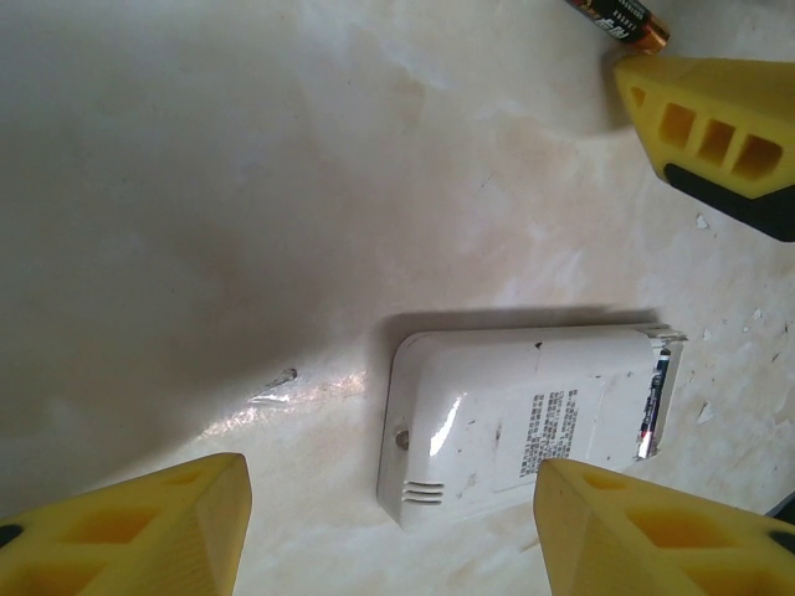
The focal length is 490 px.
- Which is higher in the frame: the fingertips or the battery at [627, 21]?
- The battery at [627, 21]
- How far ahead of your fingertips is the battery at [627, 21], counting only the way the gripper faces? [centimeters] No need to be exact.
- About 9 cm
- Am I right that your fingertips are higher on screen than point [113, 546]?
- Yes
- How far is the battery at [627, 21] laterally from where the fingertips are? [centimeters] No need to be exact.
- 7 cm right
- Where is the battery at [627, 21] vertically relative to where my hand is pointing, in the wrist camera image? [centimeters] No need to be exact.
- 8 cm up
